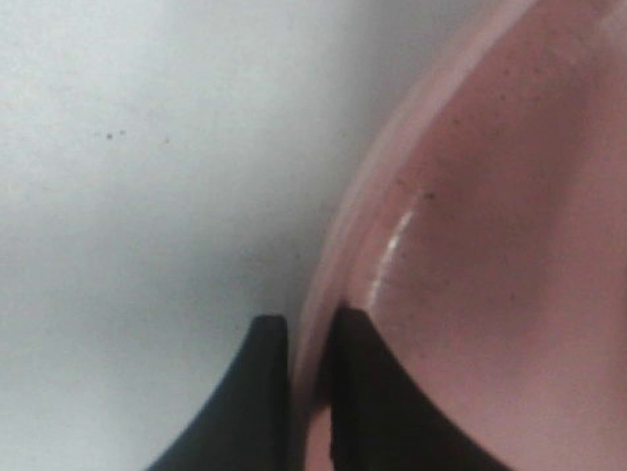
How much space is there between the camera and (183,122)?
10.7 cm

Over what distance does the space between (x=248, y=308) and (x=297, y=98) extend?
0.039 metres

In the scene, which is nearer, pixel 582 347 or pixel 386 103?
pixel 386 103

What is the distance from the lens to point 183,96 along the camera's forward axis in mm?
106

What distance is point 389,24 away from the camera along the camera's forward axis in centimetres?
10.7

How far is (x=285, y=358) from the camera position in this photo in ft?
0.338

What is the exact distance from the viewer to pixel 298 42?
106mm

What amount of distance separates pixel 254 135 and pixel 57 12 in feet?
0.117

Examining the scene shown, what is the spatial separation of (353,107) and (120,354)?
2.37 inches

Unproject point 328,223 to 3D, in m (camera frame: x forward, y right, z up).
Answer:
(0.118, 0.003, 0.002)

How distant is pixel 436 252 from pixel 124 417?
6.5cm

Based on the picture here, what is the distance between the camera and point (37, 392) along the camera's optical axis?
0.119 metres

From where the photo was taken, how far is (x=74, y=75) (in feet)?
0.334

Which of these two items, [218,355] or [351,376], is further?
[218,355]

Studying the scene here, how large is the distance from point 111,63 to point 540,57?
7.2cm

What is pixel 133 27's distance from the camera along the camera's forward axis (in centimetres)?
10.1

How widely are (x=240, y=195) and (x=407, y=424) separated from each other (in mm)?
48

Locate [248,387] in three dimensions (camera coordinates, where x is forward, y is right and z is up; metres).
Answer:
(0.091, -0.009, -0.020)

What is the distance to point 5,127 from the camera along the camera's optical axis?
0.103 meters

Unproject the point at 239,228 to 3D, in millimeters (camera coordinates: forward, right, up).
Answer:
(115, -13, 1)
